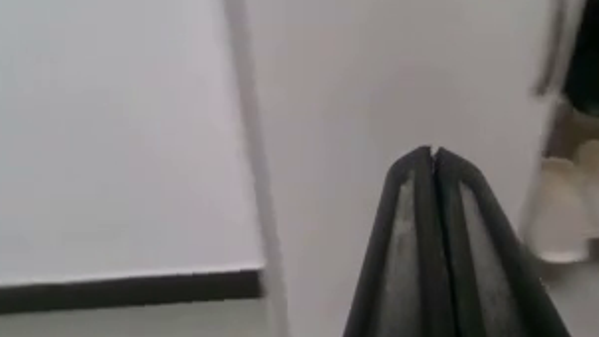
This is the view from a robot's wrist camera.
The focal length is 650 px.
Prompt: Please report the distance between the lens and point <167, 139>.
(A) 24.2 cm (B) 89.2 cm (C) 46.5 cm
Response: (B)

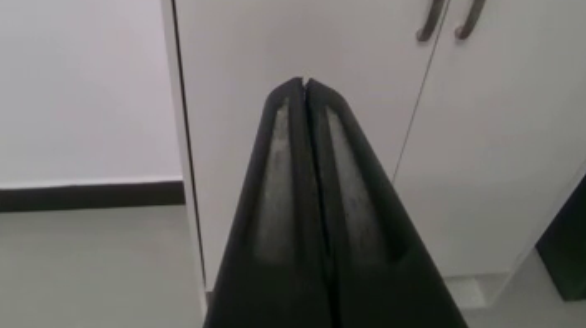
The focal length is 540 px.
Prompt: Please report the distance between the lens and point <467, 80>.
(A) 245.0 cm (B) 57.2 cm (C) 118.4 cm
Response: (B)

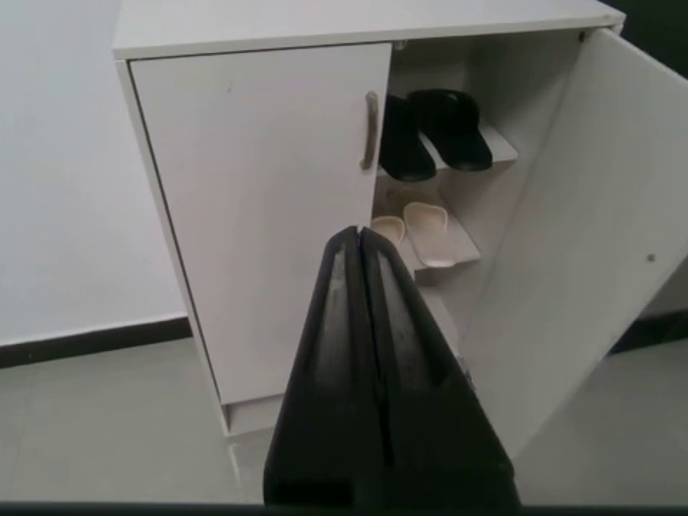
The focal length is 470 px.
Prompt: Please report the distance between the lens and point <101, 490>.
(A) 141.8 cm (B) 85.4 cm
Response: (B)

